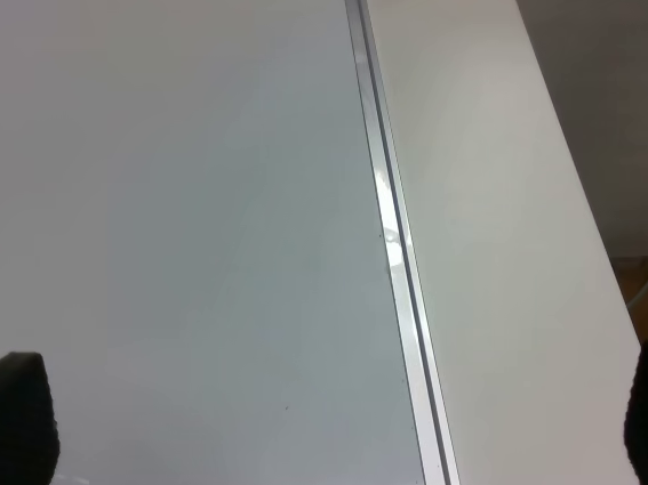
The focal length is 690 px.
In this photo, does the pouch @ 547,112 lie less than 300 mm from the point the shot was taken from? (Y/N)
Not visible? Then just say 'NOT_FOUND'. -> NOT_FOUND
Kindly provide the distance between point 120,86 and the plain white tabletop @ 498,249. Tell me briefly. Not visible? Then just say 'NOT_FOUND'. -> A straight line from point 120,86 to the plain white tabletop @ 498,249 would be 315 mm long.
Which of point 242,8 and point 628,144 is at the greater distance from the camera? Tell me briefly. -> As for point 242,8 and point 628,144, the farther away is point 628,144.
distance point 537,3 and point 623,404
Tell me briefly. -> The estimated distance from point 623,404 to point 537,3 is 699 mm.
